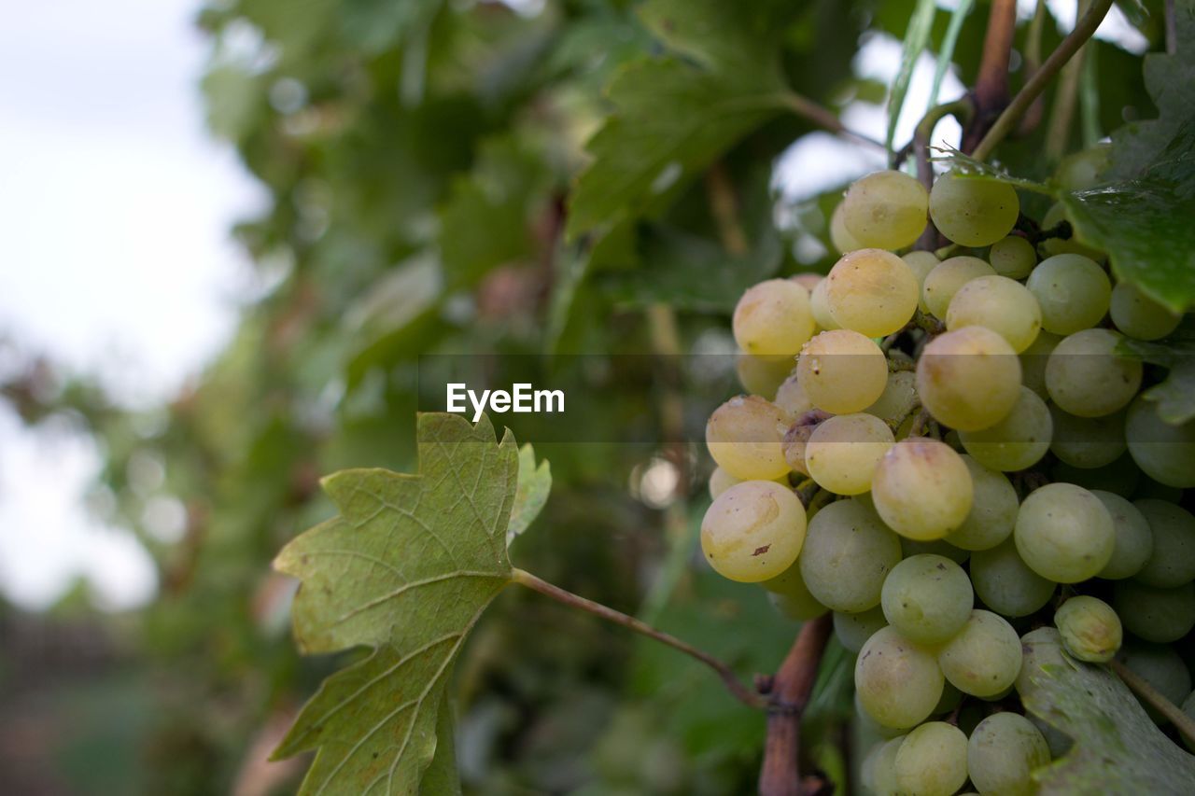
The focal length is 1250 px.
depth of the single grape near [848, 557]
7.3 inches
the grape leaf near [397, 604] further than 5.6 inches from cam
Yep
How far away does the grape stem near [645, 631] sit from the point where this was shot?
8.3 inches
